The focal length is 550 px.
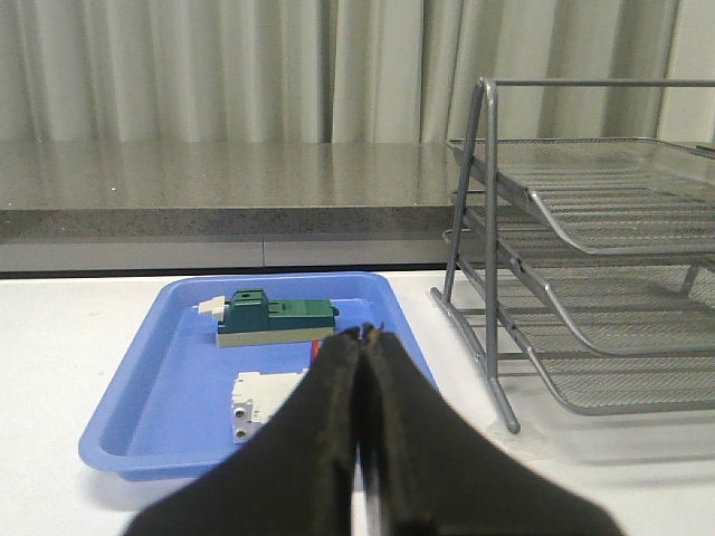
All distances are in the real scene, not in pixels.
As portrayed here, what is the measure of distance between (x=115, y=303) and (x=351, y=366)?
62.9cm

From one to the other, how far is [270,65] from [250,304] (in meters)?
0.783

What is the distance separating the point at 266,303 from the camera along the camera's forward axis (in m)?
0.562

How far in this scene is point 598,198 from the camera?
52.2cm

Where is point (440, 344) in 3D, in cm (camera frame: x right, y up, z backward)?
(8.7, -10.7, -57.7)

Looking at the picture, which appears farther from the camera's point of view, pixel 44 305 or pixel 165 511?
pixel 44 305

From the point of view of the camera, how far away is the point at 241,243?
0.744m

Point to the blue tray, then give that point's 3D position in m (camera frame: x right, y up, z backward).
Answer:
(167,345), at (-0.192, -0.103, -0.552)

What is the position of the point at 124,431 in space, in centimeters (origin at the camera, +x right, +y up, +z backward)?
(-17.6, -14.1, -41.5)

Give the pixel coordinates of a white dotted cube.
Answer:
[258, 404]

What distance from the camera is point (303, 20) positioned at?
1.143 meters

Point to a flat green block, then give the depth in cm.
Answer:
(274, 317), 55.6 cm

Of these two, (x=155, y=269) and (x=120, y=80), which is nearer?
(x=155, y=269)

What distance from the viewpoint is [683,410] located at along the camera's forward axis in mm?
402

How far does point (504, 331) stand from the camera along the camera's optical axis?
0.576m

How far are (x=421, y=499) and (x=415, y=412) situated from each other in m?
0.022

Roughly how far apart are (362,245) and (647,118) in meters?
0.878

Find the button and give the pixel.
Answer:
(316, 350)

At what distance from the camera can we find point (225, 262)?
754 mm

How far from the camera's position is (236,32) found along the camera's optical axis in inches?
45.74

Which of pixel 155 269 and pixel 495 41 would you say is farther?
pixel 495 41
